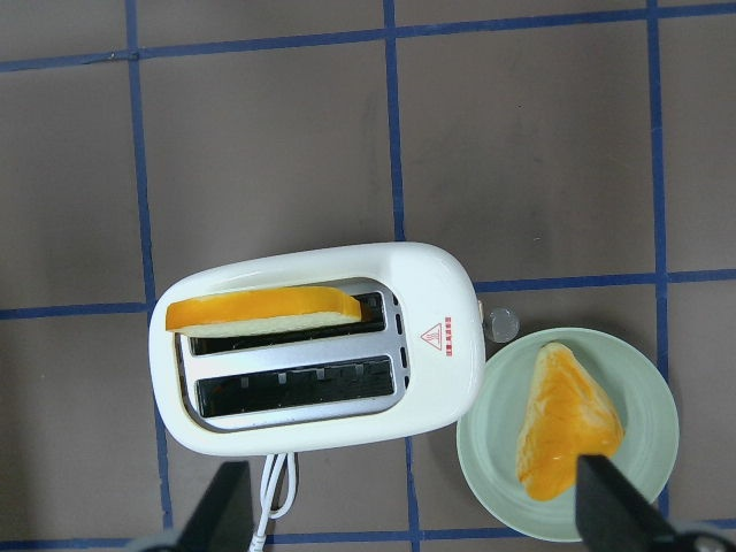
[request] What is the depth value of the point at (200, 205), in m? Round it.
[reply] Roughly 0.51 m.
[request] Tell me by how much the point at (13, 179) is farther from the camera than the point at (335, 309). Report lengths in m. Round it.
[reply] About 0.23 m further away.
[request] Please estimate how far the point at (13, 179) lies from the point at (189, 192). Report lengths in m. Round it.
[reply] It's about 0.18 m.
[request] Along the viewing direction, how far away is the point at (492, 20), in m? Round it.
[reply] The camera is 0.49 m from the point at (492, 20).
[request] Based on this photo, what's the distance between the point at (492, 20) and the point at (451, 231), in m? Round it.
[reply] I'd say 0.20 m.
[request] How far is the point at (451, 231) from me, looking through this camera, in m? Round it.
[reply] 0.50 m, roughly.
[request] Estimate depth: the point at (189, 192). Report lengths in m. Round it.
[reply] Estimated at 0.51 m.
